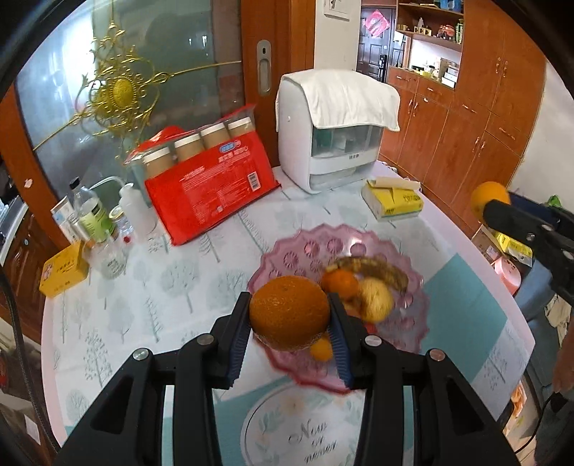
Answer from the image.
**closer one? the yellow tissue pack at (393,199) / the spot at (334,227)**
The spot at (334,227)

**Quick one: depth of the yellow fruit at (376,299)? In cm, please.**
29.5 centimetres

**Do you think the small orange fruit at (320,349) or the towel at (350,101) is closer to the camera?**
The small orange fruit

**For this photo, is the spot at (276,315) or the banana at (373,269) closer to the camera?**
The spot at (276,315)

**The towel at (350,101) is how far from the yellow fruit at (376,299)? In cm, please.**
38.6 centimetres

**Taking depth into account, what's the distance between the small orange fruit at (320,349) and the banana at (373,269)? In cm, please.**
15.2 centimetres

